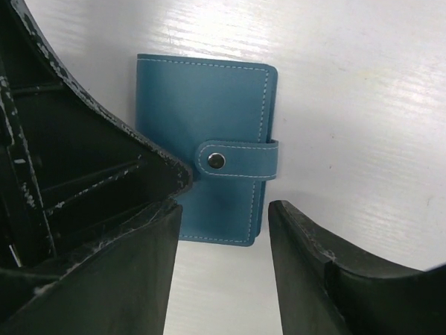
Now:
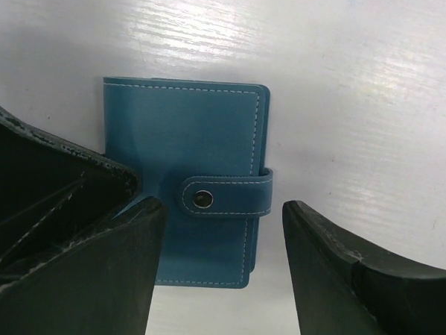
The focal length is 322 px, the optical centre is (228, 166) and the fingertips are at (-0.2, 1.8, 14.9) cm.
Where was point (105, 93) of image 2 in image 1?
[138, 67]
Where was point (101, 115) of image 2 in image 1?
[134, 84]
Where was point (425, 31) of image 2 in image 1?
[417, 23]
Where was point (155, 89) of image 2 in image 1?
[180, 64]
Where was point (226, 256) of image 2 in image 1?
[235, 215]
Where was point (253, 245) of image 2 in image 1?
[259, 207]
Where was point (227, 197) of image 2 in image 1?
[237, 160]
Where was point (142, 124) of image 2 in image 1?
[167, 93]
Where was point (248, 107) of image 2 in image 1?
[258, 82]
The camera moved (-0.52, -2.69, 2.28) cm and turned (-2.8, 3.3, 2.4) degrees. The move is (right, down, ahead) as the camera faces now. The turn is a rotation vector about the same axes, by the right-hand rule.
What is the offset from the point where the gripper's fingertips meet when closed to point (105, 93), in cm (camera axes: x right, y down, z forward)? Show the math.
Match in image 1: (138, 67)
Lens distortion: small
With the camera's turn undone = (138, 67) rotated by (2.8, -3.3, -2.4) degrees = (111, 52)
Disparity in y = 52 - 93 = -41 px
Pixels from centre = 52 - 166 = -114 px
Depth = (focal length · move down - pixels from centre · move ahead) / disparity = (322 · (-2.69) - (-114) · 2.28) / (-41) = (-866.18 - (-259.92)) / (-41) = -606.26 / (-41) = 14.8 cm
Right of the camera = (x - centre x) · depth / focal length = (105 - 228) · 14.8 / 322 = -5.7 cm
Down from the camera = (y - centre y) · depth / focal length = (93 - 166) · 14.8 / 322 = -3.4 cm
Offset = (right, down, depth) - fingertips = (-5.7, -3.4, 14.8) - (-0.2, 1.8, 14.9) = (-5.5, -5.2, -0.1) cm
Between the fingers? no
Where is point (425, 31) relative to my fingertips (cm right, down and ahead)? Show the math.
Match in image 1: (417, 23)
Lens distortion: small
With the camera's turn undone = (417, 23) rotated by (2.8, -3.3, -2.4) degrees = (391, 1)
Disparity in x = 391 - 425 = -34 px
Pixels from centre = 391 - 228 = 163 px
Depth = (focal length · move right - pixels from centre · move ahead) / disparity = (322 · (-0.52) - 163 · 2.28) / (-34) = (-167.44 - 371.64) / (-34) = -539.08 / (-34) = 15.9 cm
Right of the camera ≈ 9.9 cm
Down from the camera ≈ -6.7 cm
Offset = (right, down, depth) - fingertips = (9.9, -6.7, 15.9) - (-0.2, 1.8, 14.9) = (10.1, -8.5, 1.0) cm
Between the fingers? no
